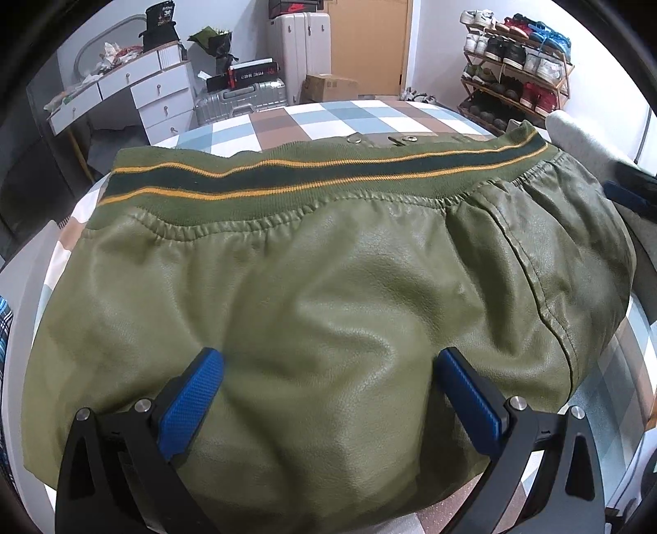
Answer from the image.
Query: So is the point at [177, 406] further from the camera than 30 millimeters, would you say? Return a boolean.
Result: True
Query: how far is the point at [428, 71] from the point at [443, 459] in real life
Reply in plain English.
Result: 2327 millimeters
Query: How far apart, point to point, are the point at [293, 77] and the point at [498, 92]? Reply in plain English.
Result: Somewhere around 1133 millimeters.
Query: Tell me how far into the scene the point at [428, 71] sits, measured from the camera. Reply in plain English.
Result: Estimated at 1419 millimeters.
